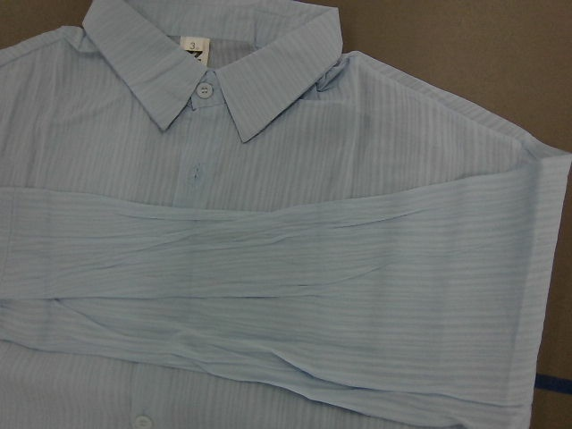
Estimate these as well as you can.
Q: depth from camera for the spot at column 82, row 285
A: Somewhere near 31.5 cm.
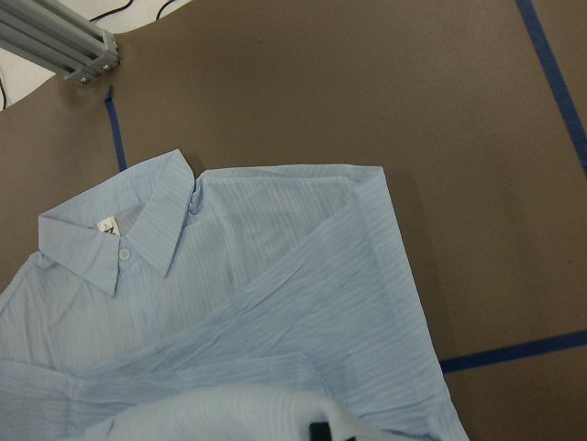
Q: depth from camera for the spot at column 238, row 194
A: Somewhere near 40.1 cm.
